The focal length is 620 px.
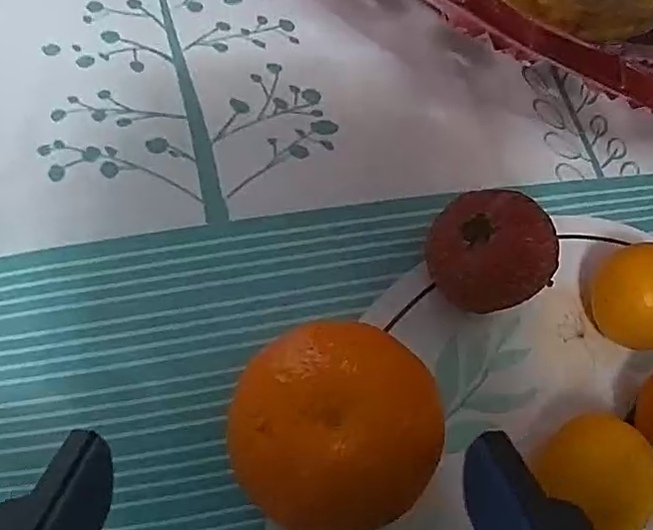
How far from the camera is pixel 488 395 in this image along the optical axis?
0.520 ft

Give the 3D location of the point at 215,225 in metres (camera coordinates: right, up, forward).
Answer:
(-0.029, 0.010, 0.158)

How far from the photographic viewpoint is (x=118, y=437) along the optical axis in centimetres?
13.5

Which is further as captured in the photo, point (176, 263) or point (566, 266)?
point (566, 266)

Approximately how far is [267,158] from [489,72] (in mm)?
86

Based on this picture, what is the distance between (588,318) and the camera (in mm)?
173

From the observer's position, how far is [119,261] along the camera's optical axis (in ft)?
0.49

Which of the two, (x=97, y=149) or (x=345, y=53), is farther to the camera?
(x=345, y=53)

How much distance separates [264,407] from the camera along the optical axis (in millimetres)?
115

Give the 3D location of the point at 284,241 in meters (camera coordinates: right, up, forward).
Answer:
(-0.011, 0.006, 0.161)

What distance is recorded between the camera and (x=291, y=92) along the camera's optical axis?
0.583 ft

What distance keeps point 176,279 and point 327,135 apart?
0.200 ft

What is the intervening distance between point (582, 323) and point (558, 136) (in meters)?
0.07

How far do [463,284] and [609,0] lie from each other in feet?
0.32

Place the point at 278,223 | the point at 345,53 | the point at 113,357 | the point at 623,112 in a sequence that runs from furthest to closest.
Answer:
the point at 623,112 → the point at 345,53 → the point at 278,223 → the point at 113,357

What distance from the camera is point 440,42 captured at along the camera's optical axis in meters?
0.20

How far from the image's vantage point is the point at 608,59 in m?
0.11

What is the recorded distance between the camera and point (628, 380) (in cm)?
16.9

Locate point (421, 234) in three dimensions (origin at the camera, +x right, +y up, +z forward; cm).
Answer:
(2.7, 0.9, 17.0)

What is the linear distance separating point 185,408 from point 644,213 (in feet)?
0.53

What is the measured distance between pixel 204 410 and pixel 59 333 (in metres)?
0.04

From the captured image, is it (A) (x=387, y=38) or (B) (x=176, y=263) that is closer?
(B) (x=176, y=263)

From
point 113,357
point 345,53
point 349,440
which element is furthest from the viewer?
point 345,53
